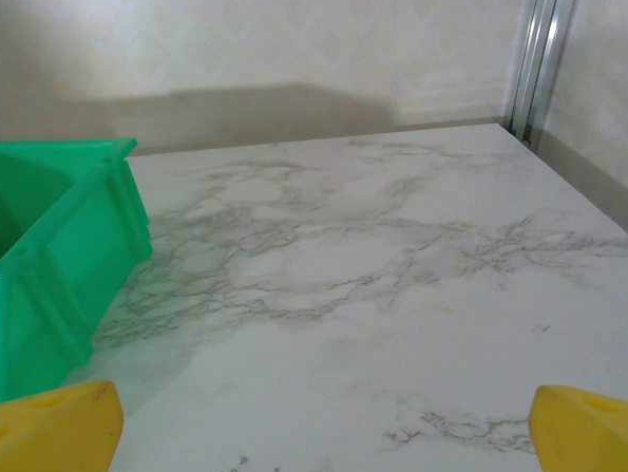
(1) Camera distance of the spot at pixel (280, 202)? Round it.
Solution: Approximately 36 centimeters.
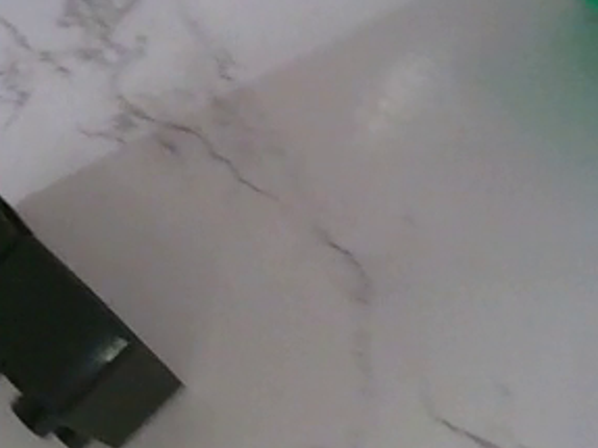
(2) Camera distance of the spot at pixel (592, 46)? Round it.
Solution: Approximately 18 centimeters.
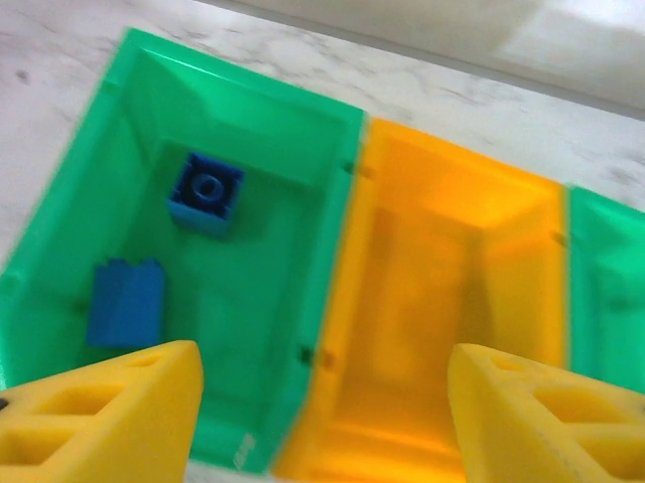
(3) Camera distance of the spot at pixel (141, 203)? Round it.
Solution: Approximately 23 centimeters.
